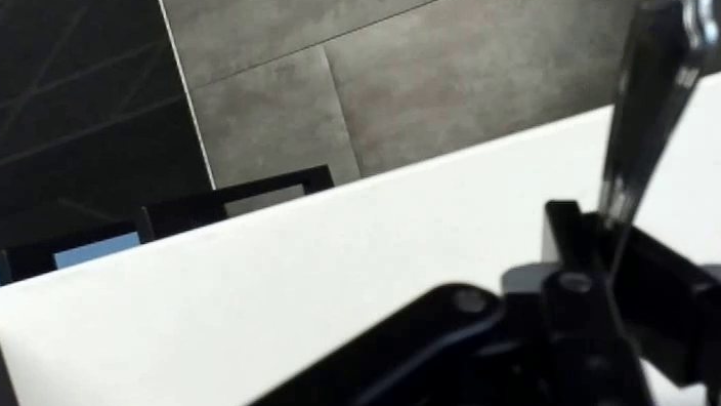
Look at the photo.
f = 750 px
please estimate depth for pixel <474, 214>
I need it in mm. Return JSON.
=> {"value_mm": 249}
In this picture, how far from the camera is pixel <48, 172> in mm? Return JSON.
=> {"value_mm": 1550}
Range to pixel <498, 28> in mm? Return JSON.
=> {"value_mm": 1123}
In this photo, does pixel <31, 383> lie less than 600 mm from the point the shot was taken from? Return JSON.
=> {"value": true}
Find the depth of pixel <395, 161>. I need it in mm. Return JSON.
=> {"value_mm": 1236}
